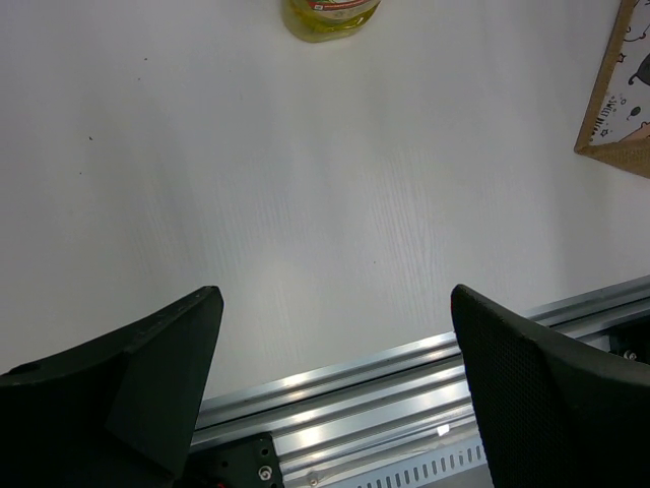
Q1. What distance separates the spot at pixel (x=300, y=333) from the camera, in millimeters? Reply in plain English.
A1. In camera coordinates, the spot at pixel (x=300, y=333) has a depth of 395 mm.

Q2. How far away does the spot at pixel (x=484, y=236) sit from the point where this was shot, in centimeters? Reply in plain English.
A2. The z-distance from the camera to the spot at pixel (x=484, y=236) is 42.2 cm.

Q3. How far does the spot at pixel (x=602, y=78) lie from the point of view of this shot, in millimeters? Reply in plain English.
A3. Looking through the camera, the spot at pixel (x=602, y=78) is about 420 mm away.

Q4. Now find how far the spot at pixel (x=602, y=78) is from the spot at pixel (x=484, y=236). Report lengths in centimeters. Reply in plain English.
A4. Measured point to point, the spot at pixel (x=484, y=236) and the spot at pixel (x=602, y=78) are 21.1 cm apart.

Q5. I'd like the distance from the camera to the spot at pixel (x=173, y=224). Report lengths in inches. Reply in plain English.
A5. Seen from the camera, the spot at pixel (x=173, y=224) lies at a depth of 14.1 in.

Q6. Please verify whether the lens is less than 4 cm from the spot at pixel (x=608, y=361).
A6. no

